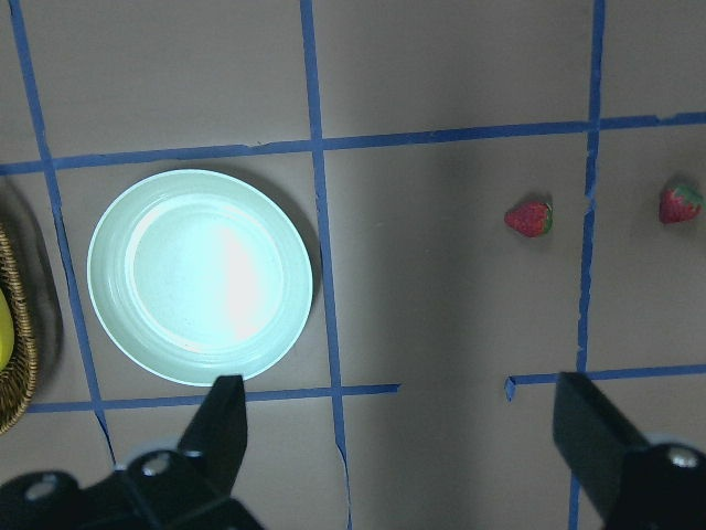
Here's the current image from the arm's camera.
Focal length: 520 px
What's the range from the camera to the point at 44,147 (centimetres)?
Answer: Roughly 44.3 centimetres from the viewpoint.
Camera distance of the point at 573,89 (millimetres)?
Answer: Around 433 millimetres.
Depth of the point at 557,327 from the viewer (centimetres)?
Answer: Approximately 48.8 centimetres.
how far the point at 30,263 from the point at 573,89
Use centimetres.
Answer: It comes to 50.2 centimetres.
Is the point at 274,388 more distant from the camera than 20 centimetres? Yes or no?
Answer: yes
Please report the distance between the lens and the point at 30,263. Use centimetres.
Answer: Somewhere near 47.0 centimetres.
